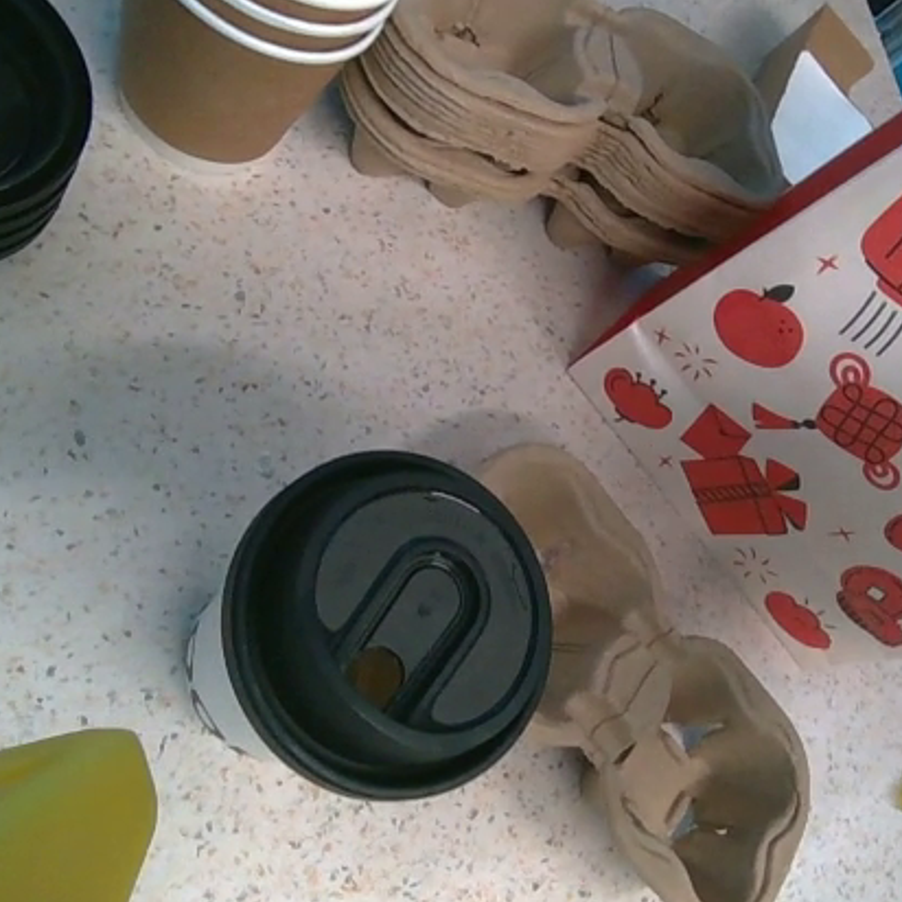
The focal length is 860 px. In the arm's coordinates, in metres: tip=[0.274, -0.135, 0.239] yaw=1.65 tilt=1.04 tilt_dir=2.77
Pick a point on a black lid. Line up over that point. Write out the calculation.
Black lid: pixel (386, 622)
Spot straight below the gripper: (131, 809)
Gap right in the image ≈ 0.026 m
Gap up in the image ≈ 0.041 m
Image right, in the arm's axes = (cos(yaw), sin(yaw)) = (cos(1.65), sin(1.65)) = (-0.079, 0.997)
Image up, in the arm's axes = (-sin(yaw), cos(yaw)) = (-0.997, -0.079)
Move = gap right × image right + gap up × image up = 0.026 × (-0.079, 0.997) + 0.041 × (-0.997, -0.079) = (-0.043, 0.023) m
Target = tip + move = (0.274, -0.135) + (-0.043, 0.023) = (0.231, -0.112) m
Distance to move = √((-0.043)² + 0.023²) = 0.049 m
Lined up before the move (within 0.02 m)? 0.049 ≥ 0.02, so no
